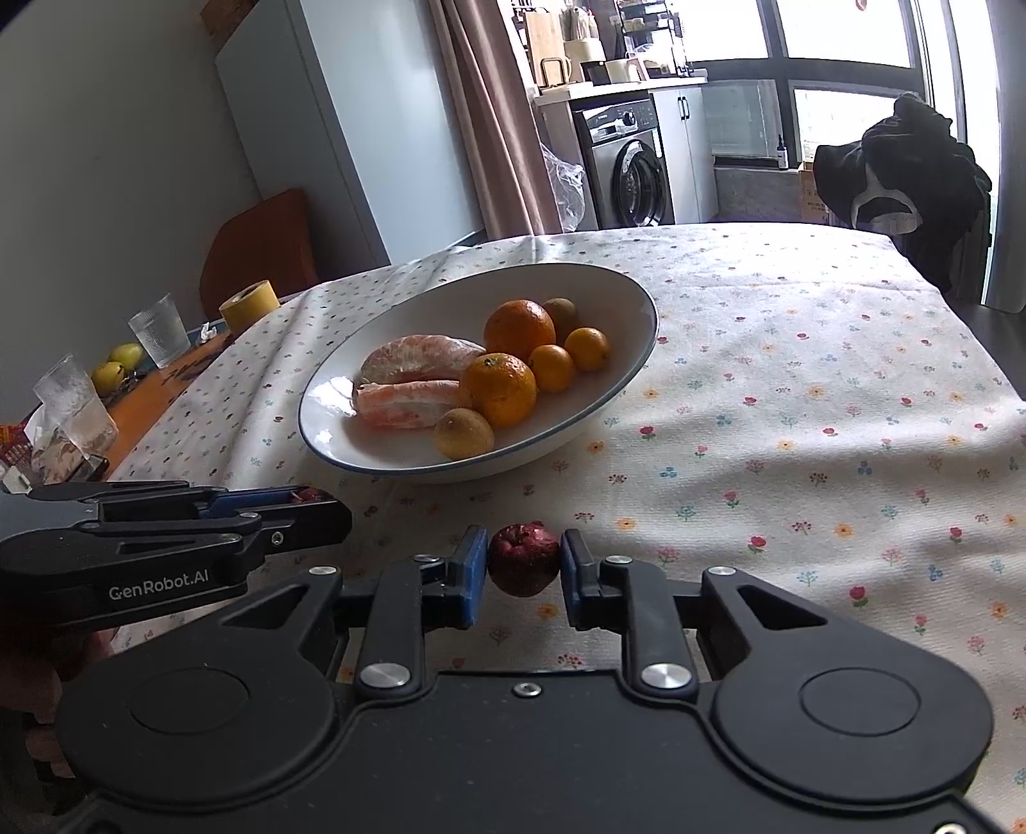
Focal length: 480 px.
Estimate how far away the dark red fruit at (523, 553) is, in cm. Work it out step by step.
Actual span ≈ 2.0 cm
Opposite edges: (523, 524), (523, 596)
Span in the image = 596 - 524 = 72 px
Distance = focal length · actual span / span in the image = 480 · 2.0 / 72 = 13.3 cm
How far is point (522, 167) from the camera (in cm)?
118.9
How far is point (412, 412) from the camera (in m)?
0.25
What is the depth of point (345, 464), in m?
0.20
